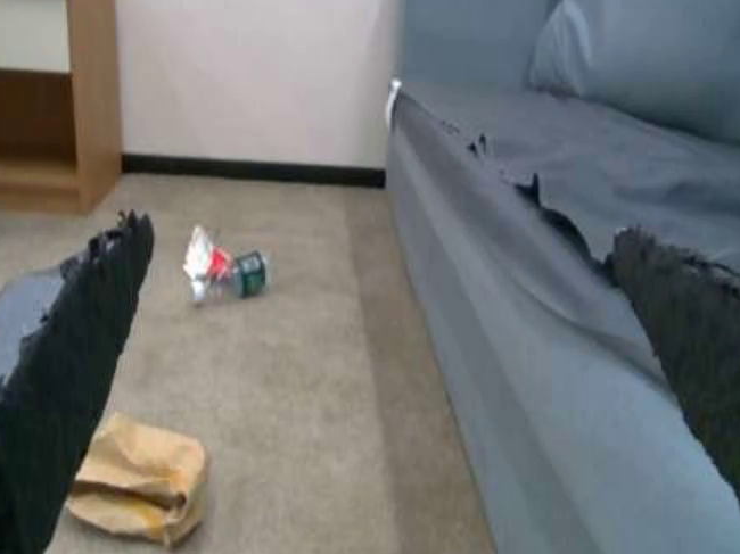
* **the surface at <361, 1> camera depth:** 1634mm.
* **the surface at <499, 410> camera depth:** 629mm.
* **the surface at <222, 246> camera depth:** 1330mm.
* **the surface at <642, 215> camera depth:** 664mm.
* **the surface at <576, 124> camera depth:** 1060mm.
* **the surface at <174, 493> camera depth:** 645mm.
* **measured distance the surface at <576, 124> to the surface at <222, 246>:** 811mm.
